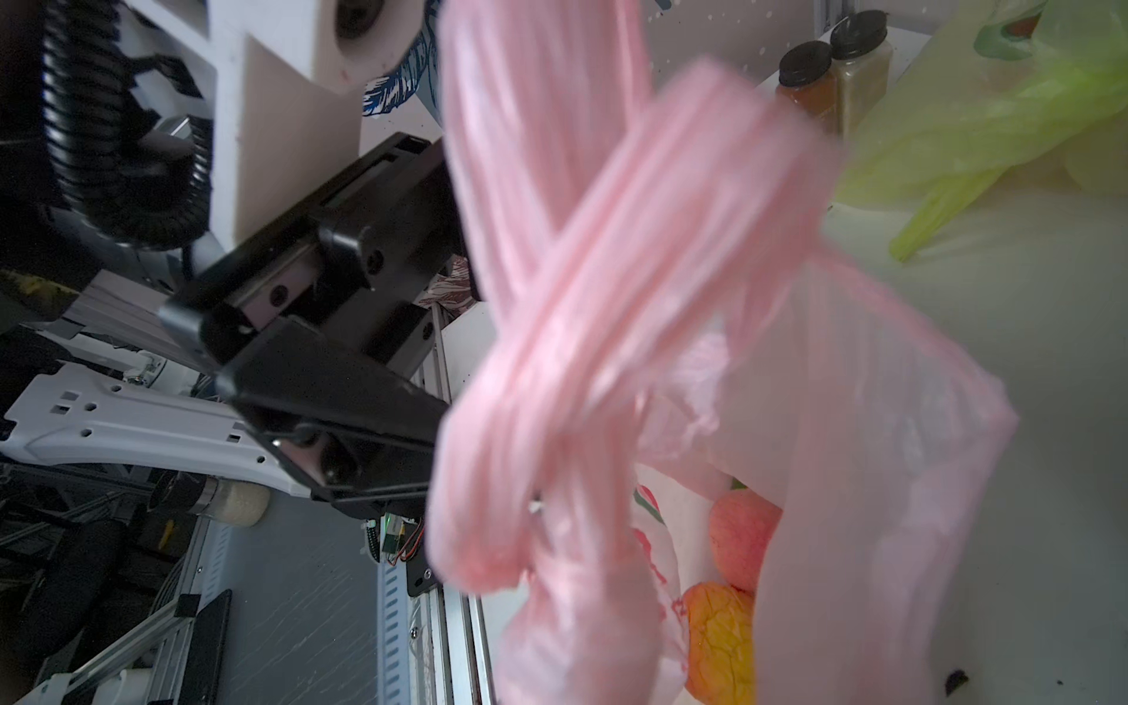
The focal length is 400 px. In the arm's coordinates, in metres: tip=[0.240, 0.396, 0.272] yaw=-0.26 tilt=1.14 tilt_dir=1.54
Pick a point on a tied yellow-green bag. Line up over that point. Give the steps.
Tied yellow-green bag: at (1016, 77)
Where the gripper would land: (728, 629)
Offset right in the picture ≈ 0.233 m
Offset up in the picture ≈ 0.236 m
Picture right, in the arm's axes = (cos(yaw), sin(yaw)) = (cos(-0.26), sin(-0.26)) = (0.966, -0.257)
Picture up, in the arm's axes = (-sin(yaw), cos(yaw)) = (0.257, 0.966)
Move = offset right × picture right + offset up × picture up = 0.233 × (0.966, -0.257) + 0.236 × (0.257, 0.966) = (0.286, 0.168) m
New position = tip + move = (0.240, 0.396) + (0.286, 0.168) = (0.526, 0.564) m
Distance to move = √(0.286² + 0.168²) = 0.332 m
Lined up to begin with (within 0.02 m)? 0.332 ≥ 0.02, so no
